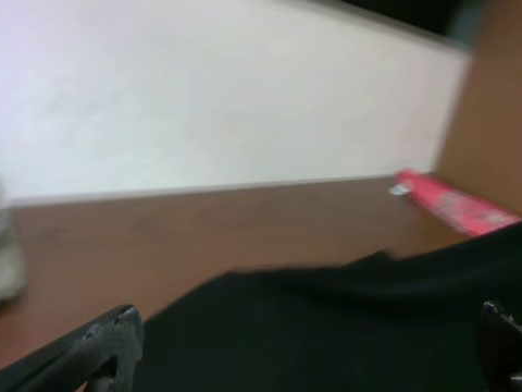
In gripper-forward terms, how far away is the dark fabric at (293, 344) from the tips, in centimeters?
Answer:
16
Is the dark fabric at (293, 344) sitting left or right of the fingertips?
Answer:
left
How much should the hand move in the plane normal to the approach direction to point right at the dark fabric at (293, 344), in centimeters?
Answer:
1 left, 19 down
